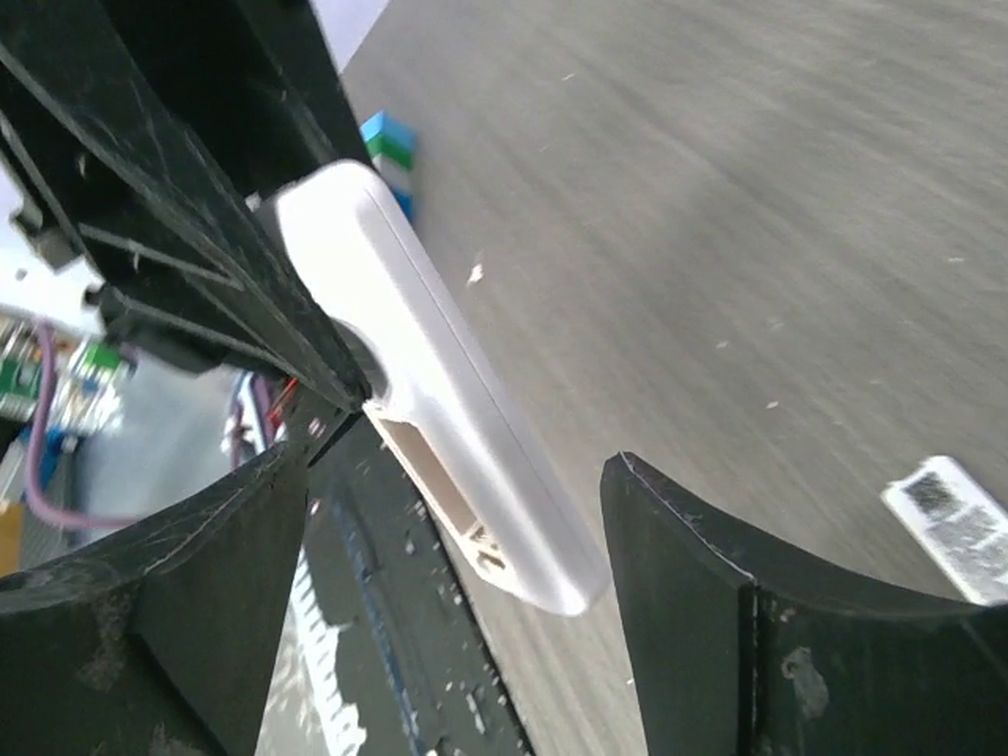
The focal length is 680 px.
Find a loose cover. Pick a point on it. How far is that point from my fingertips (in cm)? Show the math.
Where the fingertips would meet: at (452, 457), depth ≈ 14.9 cm
Loose cover: at (967, 531), depth ≈ 21.1 cm
Ahead = object depth − fingertip depth = 21.1 − 14.9 = 6.2 cm
Right of the fingertips ≈ 16.0 cm
Down from the fingertips ≈ 3.0 cm
Distance = √(ahead² + right² + down²) = √(6.2² + 16.0² + 3.0²) = 17.4 cm
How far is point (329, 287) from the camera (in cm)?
14.0
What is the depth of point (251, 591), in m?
0.109
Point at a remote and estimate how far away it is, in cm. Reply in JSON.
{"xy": [441, 380], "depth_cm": 14.7}
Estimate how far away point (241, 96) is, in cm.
16.3
